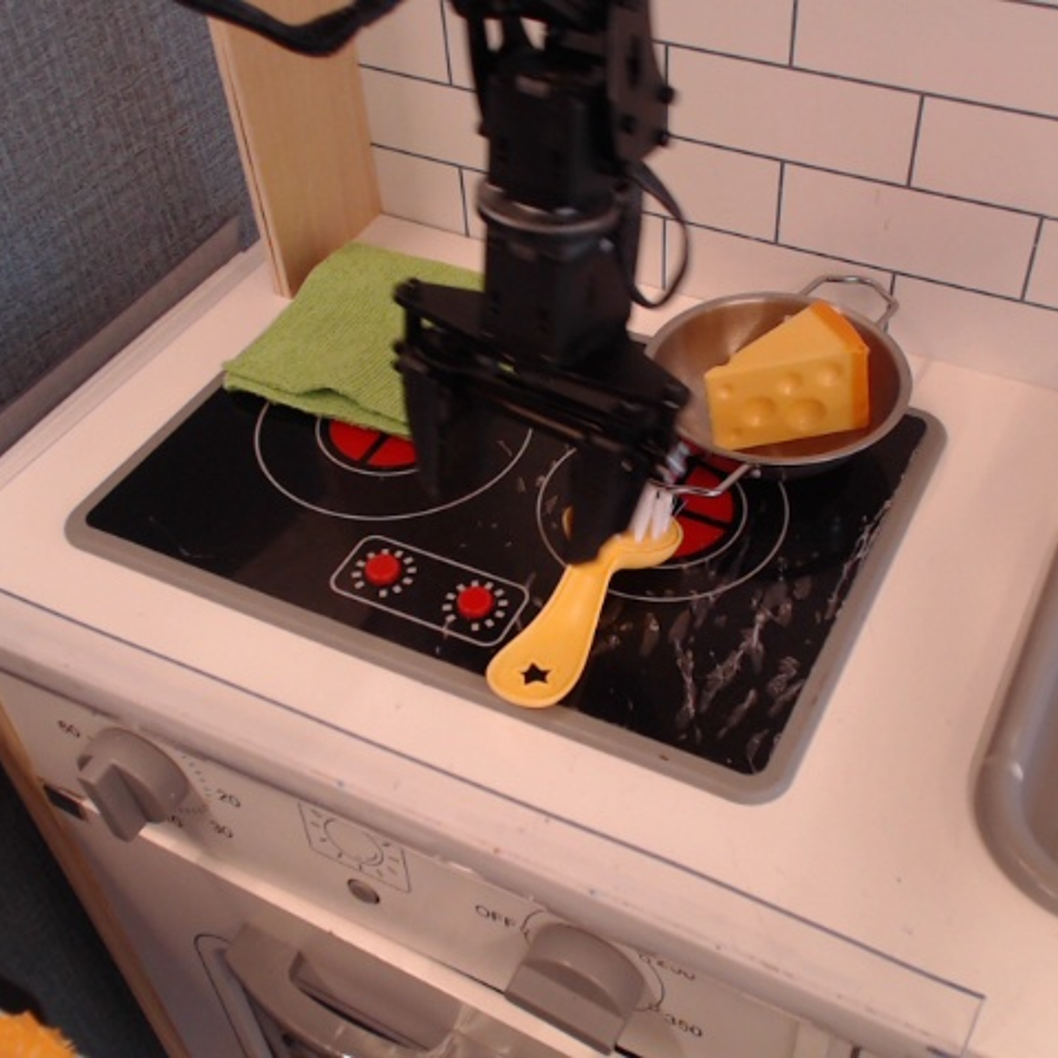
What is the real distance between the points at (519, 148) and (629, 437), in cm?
8.7
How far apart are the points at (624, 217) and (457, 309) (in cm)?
6.0
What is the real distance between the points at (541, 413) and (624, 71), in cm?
11.0
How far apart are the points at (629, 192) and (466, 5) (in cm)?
7.1
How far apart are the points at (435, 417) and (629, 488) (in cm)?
6.8
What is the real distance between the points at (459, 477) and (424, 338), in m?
0.052
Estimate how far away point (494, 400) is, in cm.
41.6
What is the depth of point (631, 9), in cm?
32.9
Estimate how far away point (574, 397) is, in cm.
41.0
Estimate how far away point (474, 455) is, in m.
0.450
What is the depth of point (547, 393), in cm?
41.1
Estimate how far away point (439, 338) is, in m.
0.417
